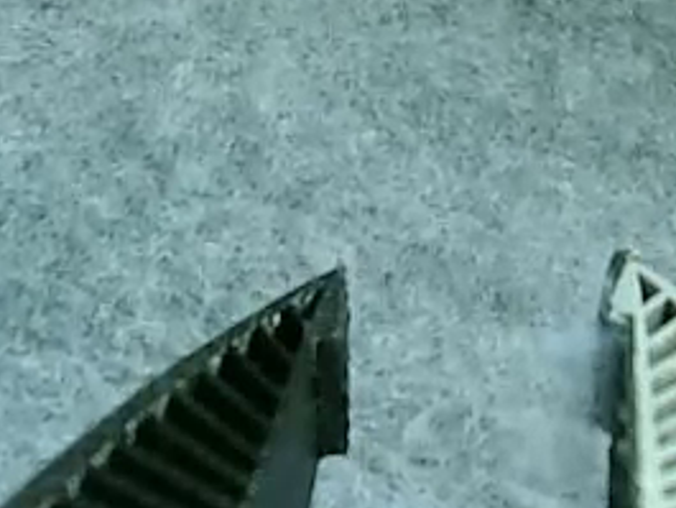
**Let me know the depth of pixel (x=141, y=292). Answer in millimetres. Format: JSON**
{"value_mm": 177}

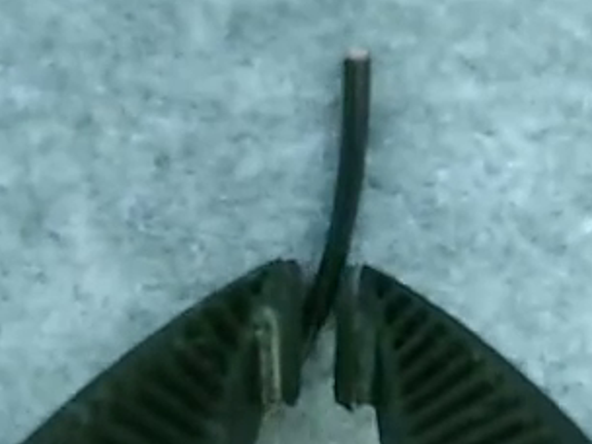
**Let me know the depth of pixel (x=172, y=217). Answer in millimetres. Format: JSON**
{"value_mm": 119}

